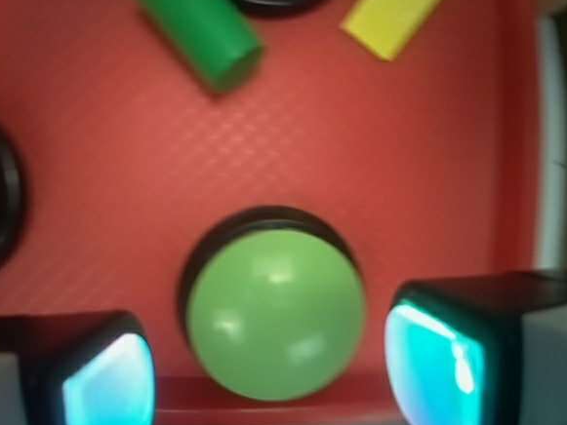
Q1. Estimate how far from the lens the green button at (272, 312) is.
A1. Approx. 127 millimeters

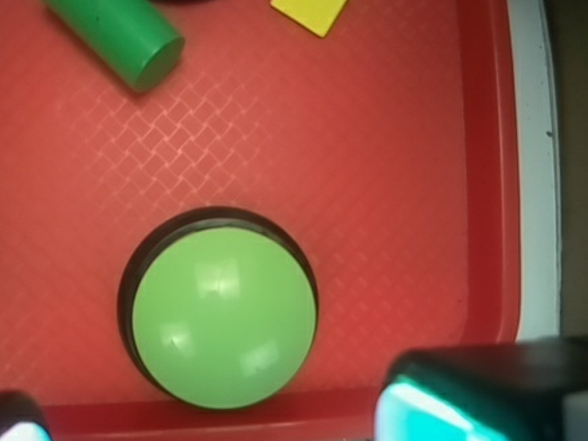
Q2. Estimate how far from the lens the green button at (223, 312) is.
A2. Approx. 166 millimeters

